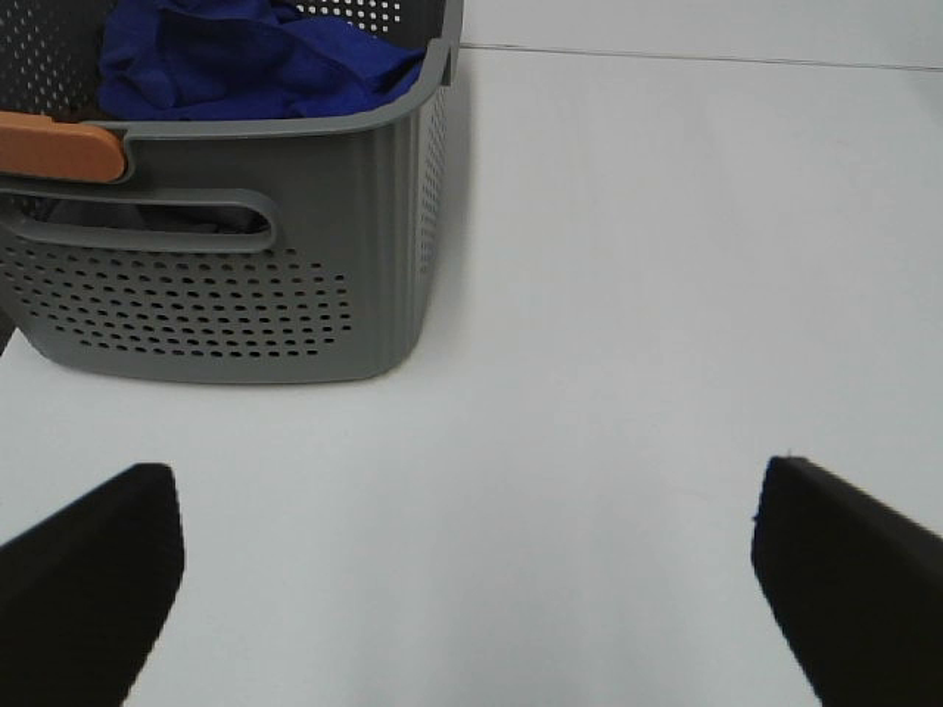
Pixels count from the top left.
Toward the towel located at (243, 59), the grey perforated basket located at (221, 295) must move in the image in this vertical direction: up.
The sideways direction that takes the gripper away from the grey perforated basket located at (221, 295) is right.
To align with the gripper, the towel located at (243, 59) must be shifted in the image frame to the right.
